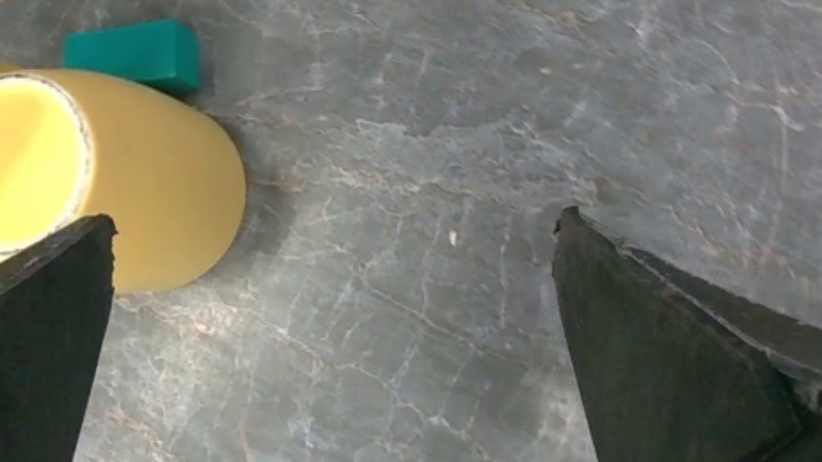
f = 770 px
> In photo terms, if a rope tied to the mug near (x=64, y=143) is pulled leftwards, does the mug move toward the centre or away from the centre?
away from the centre
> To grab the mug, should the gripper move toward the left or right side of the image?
left
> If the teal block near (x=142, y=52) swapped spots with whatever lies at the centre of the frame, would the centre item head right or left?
left
